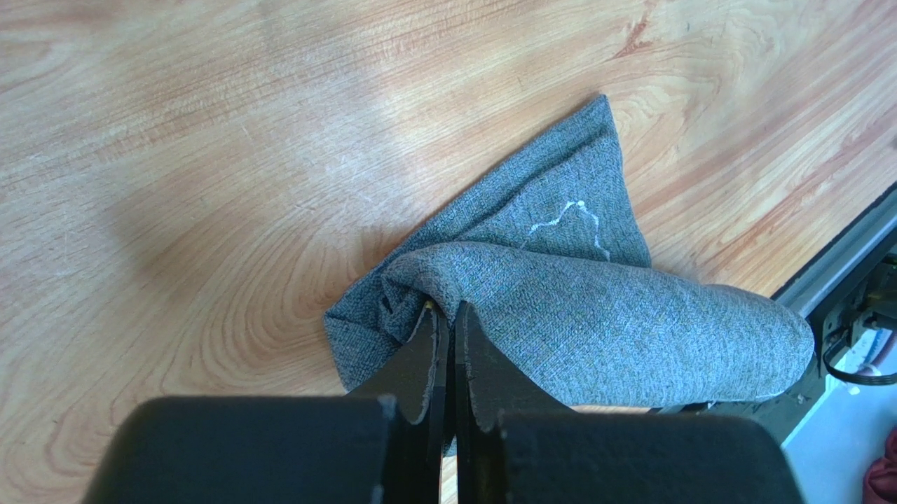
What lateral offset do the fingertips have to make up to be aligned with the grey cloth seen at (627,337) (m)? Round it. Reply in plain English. Just about 0.07 metres to the right.
